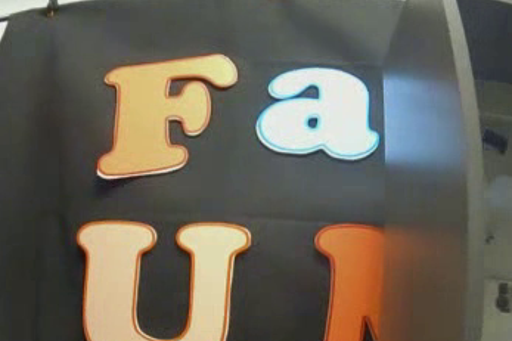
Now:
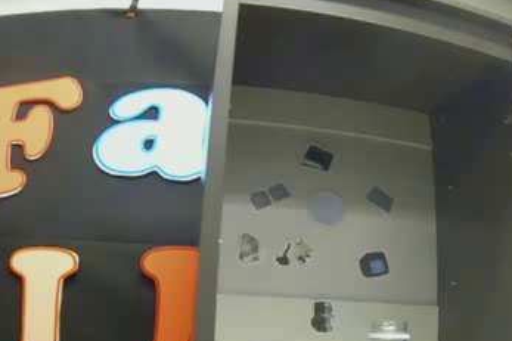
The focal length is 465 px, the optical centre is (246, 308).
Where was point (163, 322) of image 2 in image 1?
[337, 300]
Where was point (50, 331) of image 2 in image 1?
[221, 308]
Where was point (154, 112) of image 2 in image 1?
[313, 91]
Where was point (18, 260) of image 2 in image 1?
[186, 236]
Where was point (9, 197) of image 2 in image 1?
[171, 172]
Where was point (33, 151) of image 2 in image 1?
[192, 127]
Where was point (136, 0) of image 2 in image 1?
out of view
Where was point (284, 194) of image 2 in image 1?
hidden
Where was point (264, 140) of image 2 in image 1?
hidden
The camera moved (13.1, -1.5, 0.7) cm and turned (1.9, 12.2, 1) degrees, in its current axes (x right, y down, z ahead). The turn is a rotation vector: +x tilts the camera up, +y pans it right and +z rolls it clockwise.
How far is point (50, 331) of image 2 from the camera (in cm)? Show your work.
Same point in image 1: (221, 308)
Lens distortion: too large to triangulate
Estimated depth ≈ 75.1 cm
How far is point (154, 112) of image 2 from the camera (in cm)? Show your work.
Same point in image 1: (313, 91)
Lens distortion: too large to triangulate
Estimated depth ≈ 83.1 cm
